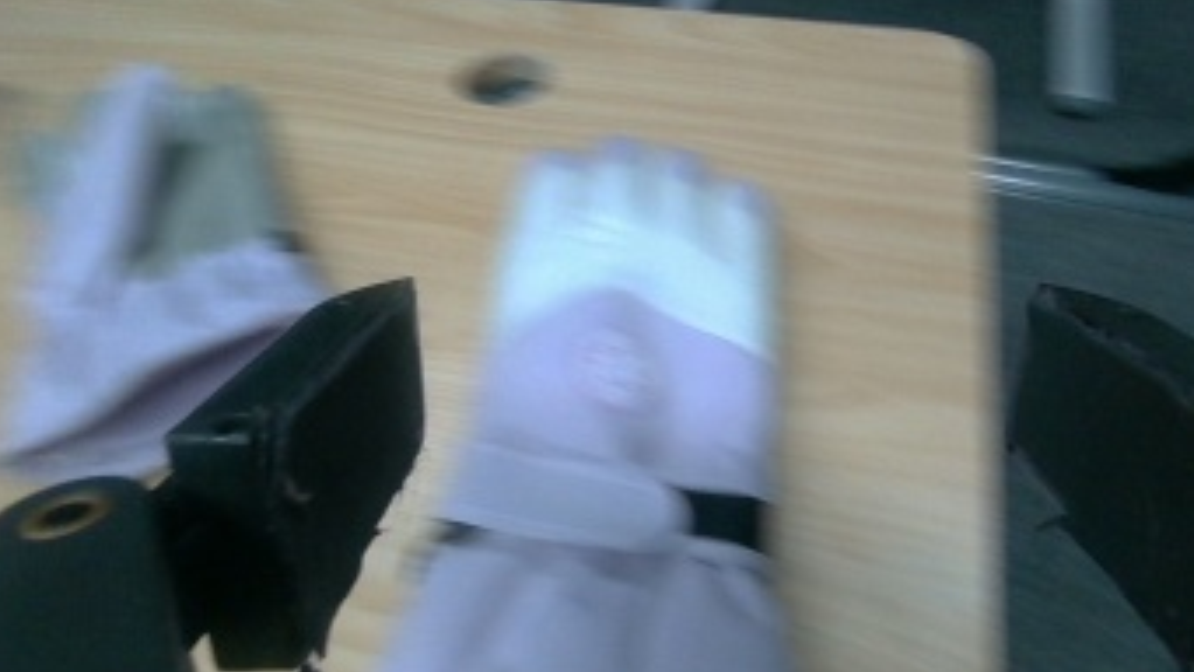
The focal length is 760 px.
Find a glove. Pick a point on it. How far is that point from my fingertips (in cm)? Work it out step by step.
Where the fingertips would meet: pixel (699, 334), depth ≈ 11.2 cm
Glove: pixel (173, 281), depth ≈ 29.5 cm
Ahead = object depth - fingertip depth = 29.5 - 11.2 = 18.3 cm
Right of the fingertips ≈ -19.1 cm
Down from the fingertips ≈ -1.0 cm
Straight-line distance = √(ahead² + right² + down²) = √(18.3² + (-19.1)² + (-1.0)²) = 26.5 cm
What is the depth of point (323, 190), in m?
0.373
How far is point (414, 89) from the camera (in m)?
0.424
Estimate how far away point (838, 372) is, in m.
0.285
